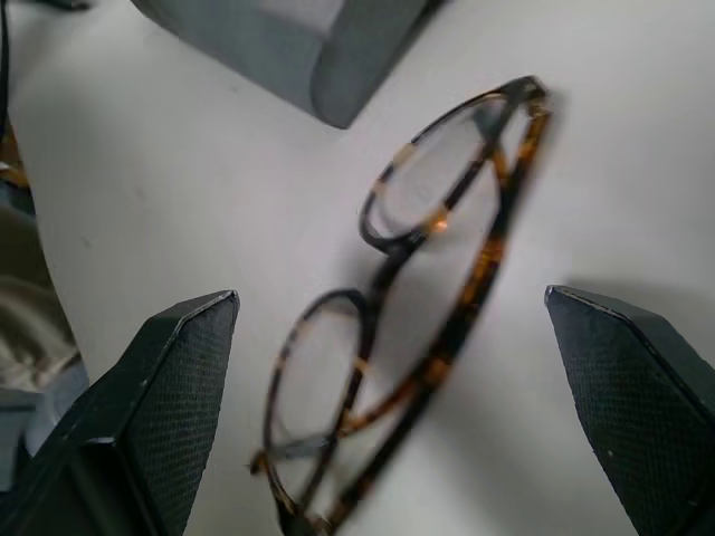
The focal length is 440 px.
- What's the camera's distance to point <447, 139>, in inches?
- 5.3 in or so.
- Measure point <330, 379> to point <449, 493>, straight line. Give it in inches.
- Straight line: 1.7 in.
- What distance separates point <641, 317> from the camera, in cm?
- Roughly 7.2 cm from the viewpoint.
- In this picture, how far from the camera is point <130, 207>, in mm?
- Estimated at 201 mm.
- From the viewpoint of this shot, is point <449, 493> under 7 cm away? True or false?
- false
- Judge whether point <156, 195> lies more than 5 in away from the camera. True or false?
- true
